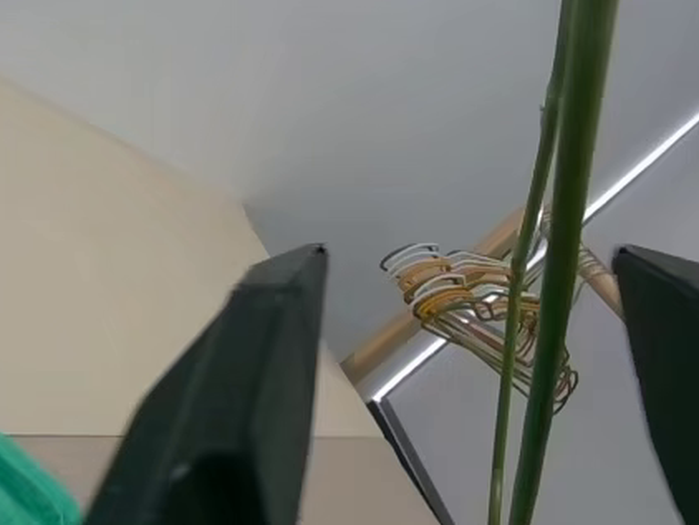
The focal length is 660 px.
How do the spot at pixel (x=96, y=393) and the spot at pixel (x=555, y=355) compare, which is closer to the camera?
spot at pixel (x=555, y=355)
Tell me how far into the scene the spot at pixel (x=62, y=424) sits, measured from the camera. Measure in inches. Round it. Number only.
14
Distance of the spot at pixel (x=96, y=393) relative to the spot at pixel (x=237, y=151) in inches? Round it. Number only.
18
